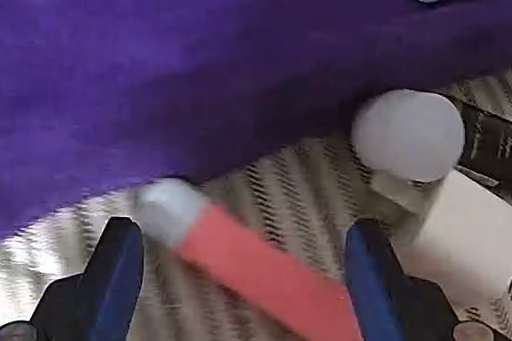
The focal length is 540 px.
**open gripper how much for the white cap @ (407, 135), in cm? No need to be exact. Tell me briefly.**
Approximately 3cm.

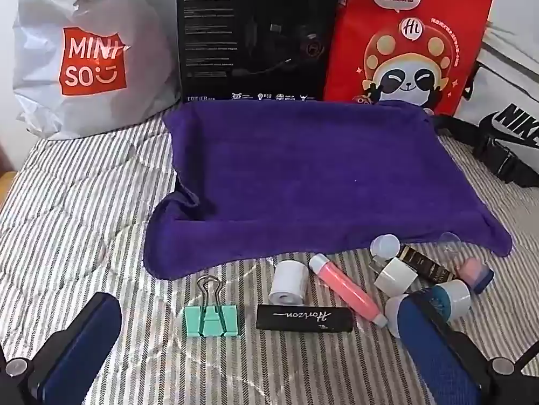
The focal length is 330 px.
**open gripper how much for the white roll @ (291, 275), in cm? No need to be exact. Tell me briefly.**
Approximately 3cm.

